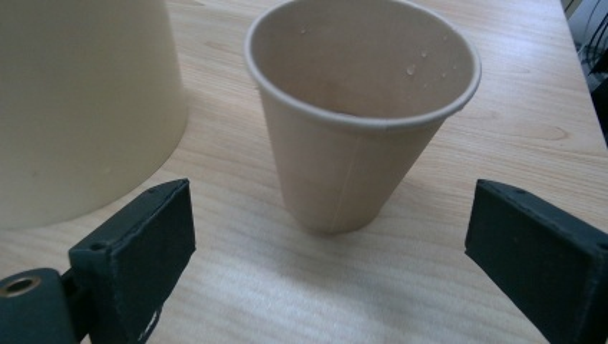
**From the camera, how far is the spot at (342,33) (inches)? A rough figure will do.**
I'd say 5 inches.

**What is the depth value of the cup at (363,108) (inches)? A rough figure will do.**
6 inches or so.

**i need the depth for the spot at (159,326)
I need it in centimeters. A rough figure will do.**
Approximately 12 centimeters.

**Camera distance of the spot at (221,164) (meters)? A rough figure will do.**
Roughly 0.17 meters from the viewpoint.

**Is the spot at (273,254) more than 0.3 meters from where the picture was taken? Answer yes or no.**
no

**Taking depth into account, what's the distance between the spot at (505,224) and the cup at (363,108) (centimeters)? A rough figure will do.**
Approximately 9 centimeters.

